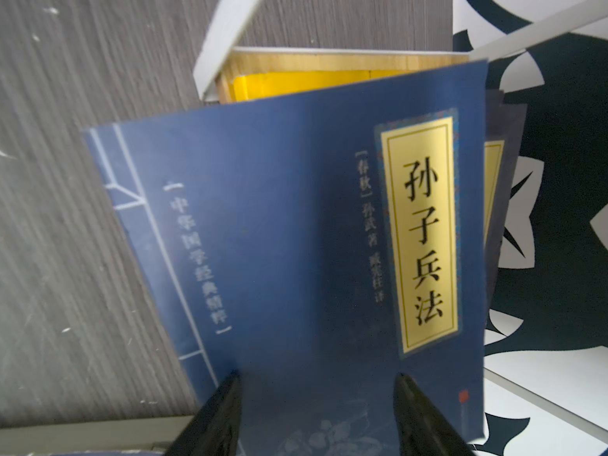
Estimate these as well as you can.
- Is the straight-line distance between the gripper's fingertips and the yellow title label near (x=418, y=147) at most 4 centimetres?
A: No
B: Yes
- A
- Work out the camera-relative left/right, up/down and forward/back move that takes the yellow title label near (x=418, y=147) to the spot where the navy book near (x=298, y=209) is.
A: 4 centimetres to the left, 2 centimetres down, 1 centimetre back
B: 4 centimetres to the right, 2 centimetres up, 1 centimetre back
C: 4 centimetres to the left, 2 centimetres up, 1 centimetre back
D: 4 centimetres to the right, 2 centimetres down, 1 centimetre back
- A
